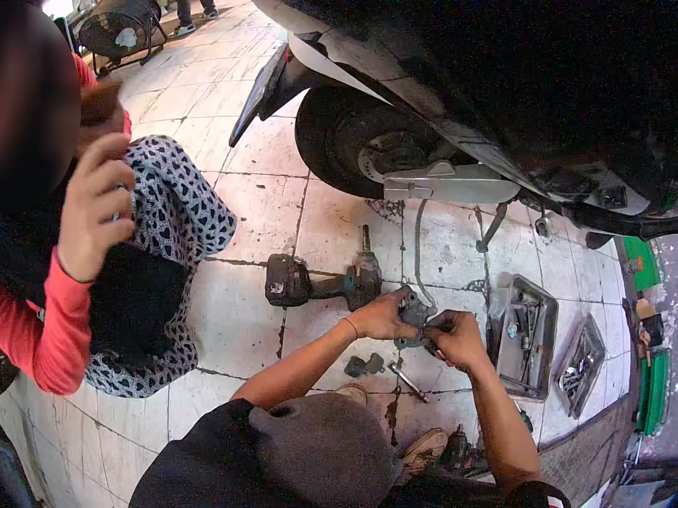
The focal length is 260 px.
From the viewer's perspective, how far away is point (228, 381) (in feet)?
1.792

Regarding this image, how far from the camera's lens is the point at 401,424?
21.38 inches

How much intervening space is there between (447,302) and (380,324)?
37.3 centimetres

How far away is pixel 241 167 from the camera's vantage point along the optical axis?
2.556 ft

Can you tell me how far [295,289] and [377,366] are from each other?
0.282 meters

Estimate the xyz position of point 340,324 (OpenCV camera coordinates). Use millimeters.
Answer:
(3, 109, 395)

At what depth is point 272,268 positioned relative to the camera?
1.967ft

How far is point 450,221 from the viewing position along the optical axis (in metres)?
0.798

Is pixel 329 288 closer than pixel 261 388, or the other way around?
pixel 261 388

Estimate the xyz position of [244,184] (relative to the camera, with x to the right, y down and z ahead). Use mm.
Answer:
(-295, -218, 753)

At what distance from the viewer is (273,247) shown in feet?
2.260

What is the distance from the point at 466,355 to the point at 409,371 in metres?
0.309

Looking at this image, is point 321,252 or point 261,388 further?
point 321,252

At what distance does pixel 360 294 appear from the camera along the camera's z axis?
615mm

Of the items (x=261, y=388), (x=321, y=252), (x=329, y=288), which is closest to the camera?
(x=261, y=388)

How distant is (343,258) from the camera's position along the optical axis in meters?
0.713

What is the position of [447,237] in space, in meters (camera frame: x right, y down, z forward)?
(0.341, -0.055, 0.775)

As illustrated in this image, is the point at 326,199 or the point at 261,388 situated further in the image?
the point at 326,199

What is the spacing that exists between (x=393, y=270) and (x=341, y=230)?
0.185 meters

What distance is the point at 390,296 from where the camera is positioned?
0.455 metres

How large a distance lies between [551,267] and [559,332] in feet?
0.890

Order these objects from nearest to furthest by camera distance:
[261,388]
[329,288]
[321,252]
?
[261,388]
[329,288]
[321,252]

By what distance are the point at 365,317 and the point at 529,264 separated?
76.9 centimetres
